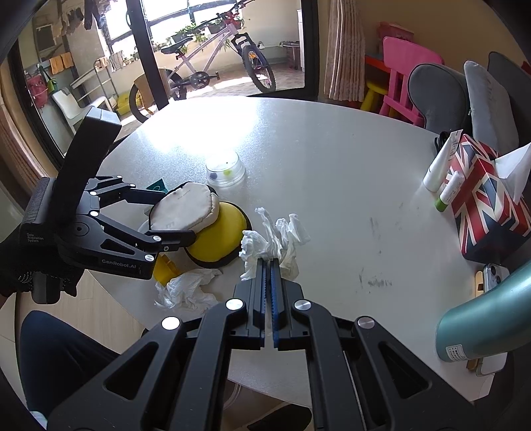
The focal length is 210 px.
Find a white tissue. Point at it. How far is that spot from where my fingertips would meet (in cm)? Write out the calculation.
Where the fingertips would meet: at (267, 271), depth ≈ 12.9 cm
White tissue: at (281, 241), depth ≈ 13.0 cm
Forward = object depth − fingertip depth = 13.0 − 12.9 = 0.1 cm
Right of the fingertips ≈ 0.9 cm
Down from the fingertips ≈ -2.0 cm
Total distance = √(forward² + right² + down²) = √(0.1² + 0.9² + (-2.0)²) = 2.2 cm
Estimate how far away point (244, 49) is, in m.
1.193
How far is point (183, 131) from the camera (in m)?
0.418
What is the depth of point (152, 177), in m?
0.327
